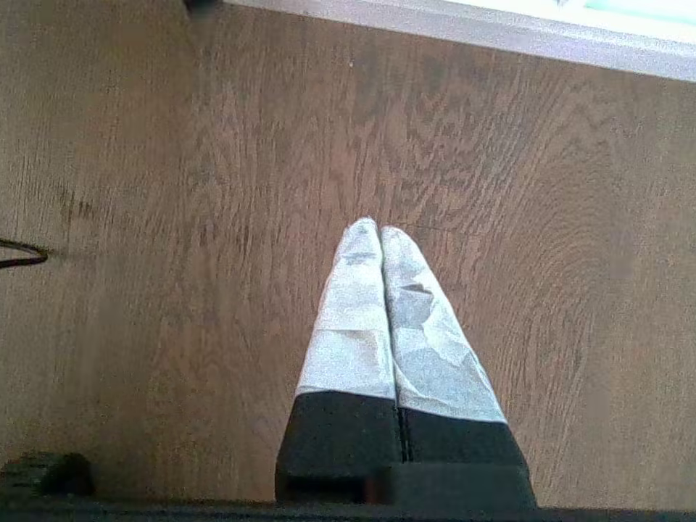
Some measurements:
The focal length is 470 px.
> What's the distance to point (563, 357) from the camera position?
about 0.567m
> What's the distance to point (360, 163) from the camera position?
about 0.545m
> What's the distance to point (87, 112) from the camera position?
about 0.534m
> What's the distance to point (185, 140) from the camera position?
about 0.539m
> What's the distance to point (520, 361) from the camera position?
about 0.566m
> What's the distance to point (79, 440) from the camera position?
about 0.561m
